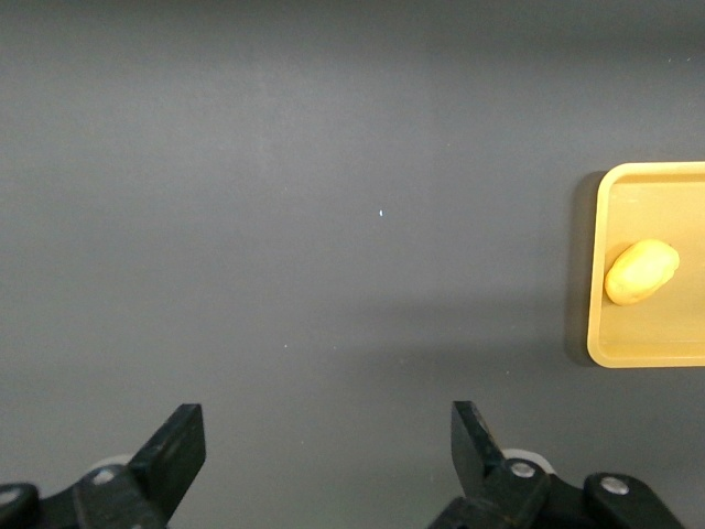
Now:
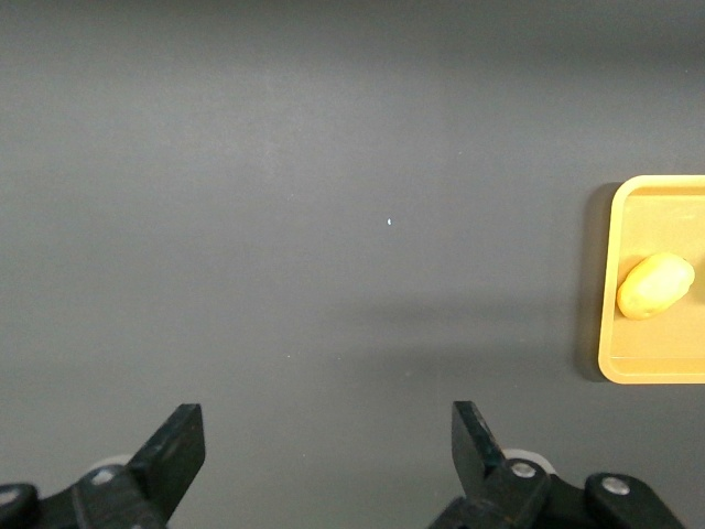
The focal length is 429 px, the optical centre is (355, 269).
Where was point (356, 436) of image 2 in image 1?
[352, 424]
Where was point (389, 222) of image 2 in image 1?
[381, 213]
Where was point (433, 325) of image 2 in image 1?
[426, 314]
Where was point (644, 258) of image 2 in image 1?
[631, 245]
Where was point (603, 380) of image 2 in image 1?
[593, 365]
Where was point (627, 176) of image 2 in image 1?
[612, 165]
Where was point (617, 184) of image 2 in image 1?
[602, 173]
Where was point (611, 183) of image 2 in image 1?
[597, 172]
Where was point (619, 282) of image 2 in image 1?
[606, 269]
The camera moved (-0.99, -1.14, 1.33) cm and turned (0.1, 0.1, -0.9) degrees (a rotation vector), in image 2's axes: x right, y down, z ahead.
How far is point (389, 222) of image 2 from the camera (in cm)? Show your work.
In image 1: (381, 213)
Lens distortion: small
Corrected for the turn = (381, 213) rotated by (-0.1, -0.1, 0.9) degrees = (381, 214)
Shift in x = 381 - 389 = -8 px, too small to triangulate
Depth by eye ~ 54.5 cm
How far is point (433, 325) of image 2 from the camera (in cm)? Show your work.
In image 1: (426, 314)
Lens distortion: small
Corrected for the turn = (426, 314) rotated by (-0.1, -0.1, 0.9) degrees = (425, 316)
Shift in y = 316 - 325 = -9 px, too small to triangulate
Depth by eye ~ 56.6 cm
